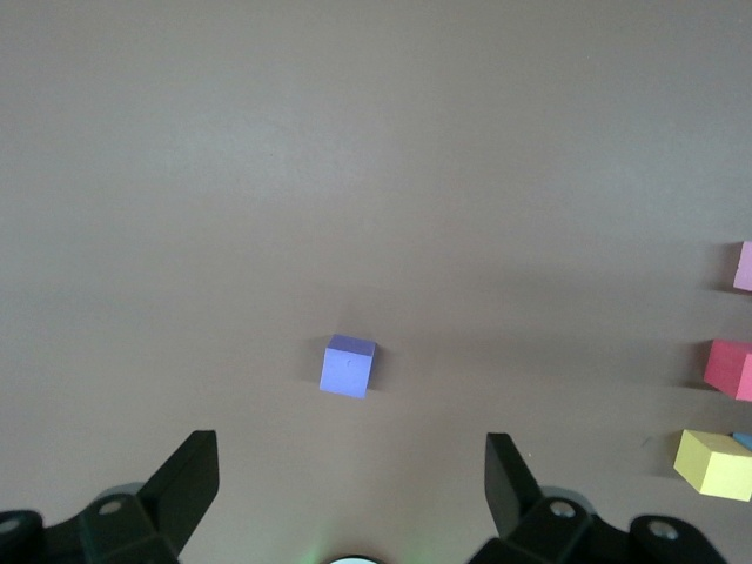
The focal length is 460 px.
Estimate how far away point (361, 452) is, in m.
0.671
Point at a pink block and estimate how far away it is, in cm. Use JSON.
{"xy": [730, 364], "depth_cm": 56.9}
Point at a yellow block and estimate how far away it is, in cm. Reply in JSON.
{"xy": [713, 463], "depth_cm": 57.4}
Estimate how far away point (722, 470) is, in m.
0.574
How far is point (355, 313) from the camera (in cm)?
63.4
